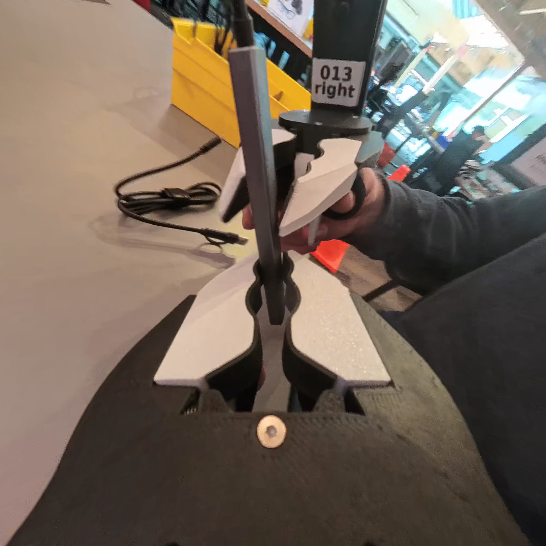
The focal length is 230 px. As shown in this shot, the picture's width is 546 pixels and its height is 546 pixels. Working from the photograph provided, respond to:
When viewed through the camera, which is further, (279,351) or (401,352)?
(279,351)

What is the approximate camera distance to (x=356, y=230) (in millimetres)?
270

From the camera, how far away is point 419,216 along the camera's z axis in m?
0.273

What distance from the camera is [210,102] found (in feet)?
1.205

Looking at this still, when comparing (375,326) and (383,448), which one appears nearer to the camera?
(383,448)

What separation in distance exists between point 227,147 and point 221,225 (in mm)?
196

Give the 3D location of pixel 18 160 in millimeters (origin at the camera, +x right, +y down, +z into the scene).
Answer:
(-228, -100, 205)

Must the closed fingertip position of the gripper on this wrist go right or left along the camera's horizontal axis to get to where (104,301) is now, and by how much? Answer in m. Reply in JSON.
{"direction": "left", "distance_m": 0.131}

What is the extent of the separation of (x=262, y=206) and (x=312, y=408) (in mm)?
195

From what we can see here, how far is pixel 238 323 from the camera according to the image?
0.080 meters

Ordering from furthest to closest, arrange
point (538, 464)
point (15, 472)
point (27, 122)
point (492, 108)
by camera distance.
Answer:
1. point (492, 108)
2. point (27, 122)
3. point (538, 464)
4. point (15, 472)

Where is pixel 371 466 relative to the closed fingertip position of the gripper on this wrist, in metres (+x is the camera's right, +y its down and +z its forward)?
(0.019, 0.048, -0.099)

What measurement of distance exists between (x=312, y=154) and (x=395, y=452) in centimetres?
18.4

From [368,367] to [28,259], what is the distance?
0.768ft

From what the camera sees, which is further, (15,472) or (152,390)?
(15,472)

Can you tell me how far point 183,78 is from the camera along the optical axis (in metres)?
0.353

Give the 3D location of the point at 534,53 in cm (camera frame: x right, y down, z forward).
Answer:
(457.6, -383.5, 400.4)

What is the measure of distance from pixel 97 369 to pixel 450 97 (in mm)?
6487

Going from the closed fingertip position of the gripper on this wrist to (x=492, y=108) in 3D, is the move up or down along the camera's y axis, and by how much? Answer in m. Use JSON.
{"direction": "up", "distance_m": 3.116}

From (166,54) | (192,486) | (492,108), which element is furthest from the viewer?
(492,108)

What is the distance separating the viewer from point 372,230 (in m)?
0.269

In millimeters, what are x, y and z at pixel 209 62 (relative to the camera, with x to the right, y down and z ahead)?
(-91, -300, 327)

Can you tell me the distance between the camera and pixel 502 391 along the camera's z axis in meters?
0.176

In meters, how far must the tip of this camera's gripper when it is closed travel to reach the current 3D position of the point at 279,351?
0.125

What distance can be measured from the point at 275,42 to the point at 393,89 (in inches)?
164.79

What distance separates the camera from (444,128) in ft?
14.111

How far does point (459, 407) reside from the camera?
7.42 inches
